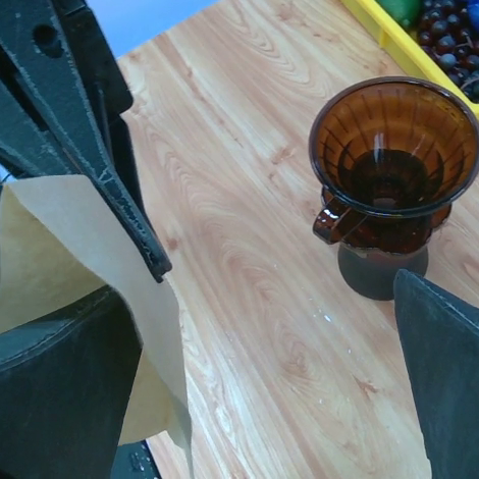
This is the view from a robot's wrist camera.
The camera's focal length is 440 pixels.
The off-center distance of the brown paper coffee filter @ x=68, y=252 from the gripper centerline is 4.8 centimetres to the left.
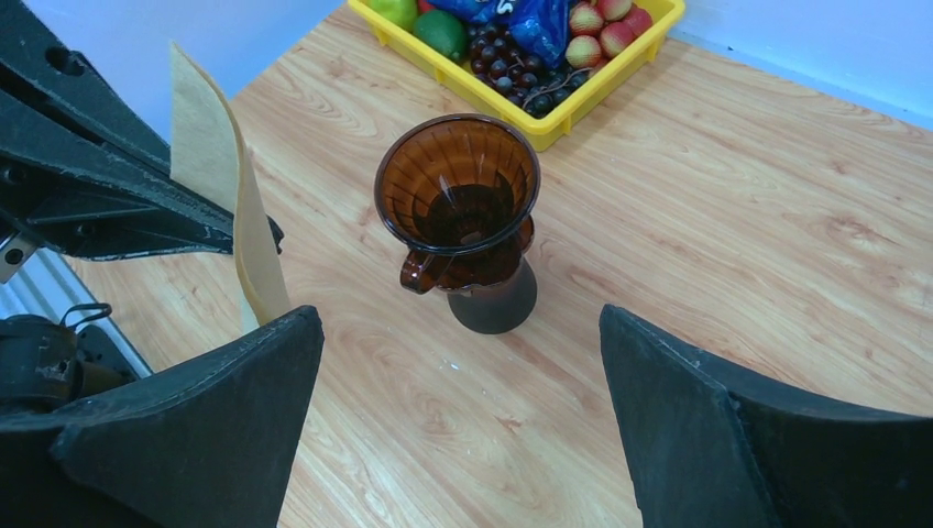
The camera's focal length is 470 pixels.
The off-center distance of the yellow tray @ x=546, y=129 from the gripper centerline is 9.3 centimetres to the right.
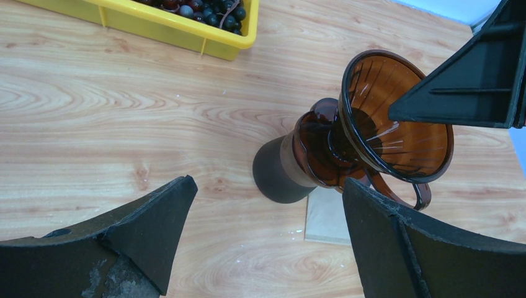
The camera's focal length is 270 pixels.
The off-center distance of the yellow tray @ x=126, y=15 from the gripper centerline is 17.2 centimetres to the left.
